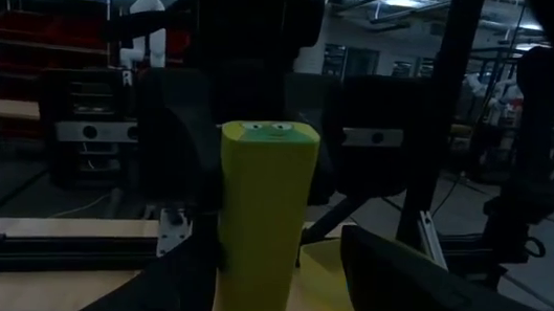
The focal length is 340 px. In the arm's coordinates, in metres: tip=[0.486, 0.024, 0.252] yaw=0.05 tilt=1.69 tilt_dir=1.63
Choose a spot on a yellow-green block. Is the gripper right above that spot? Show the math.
Yellow-green block: pixel (269, 148)
Going straight down, the gripper lands at: (275, 290)
Offset right in the image ≈ -0.008 m
Offset up in the image ≈ -0.014 m, ignoring height (the point only appears above the landing spot because of the viewpoint)
Image right, in the arm's axes = (cos(yaw), sin(yaw)) = (cos(0.05), sin(0.05)) = (0.999, 0.050)
Image up, in the arm's axes = (-sin(yaw), cos(yaw)) = (-0.050, 0.999)
Move = offset right × image right + offset up × image up = -0.008 × (0.999, 0.050) + (-0.014) × (-0.050, 0.999) = (-0.007, -0.014) m
New position = tip + move = (0.486, 0.024) + (-0.007, -0.014) = (0.479, 0.010) m
Distance to move = √((-0.007)² + (-0.014)²) = 0.016 m
Lined up (within 0.02 m)? 0.016 < 0.02, so yes
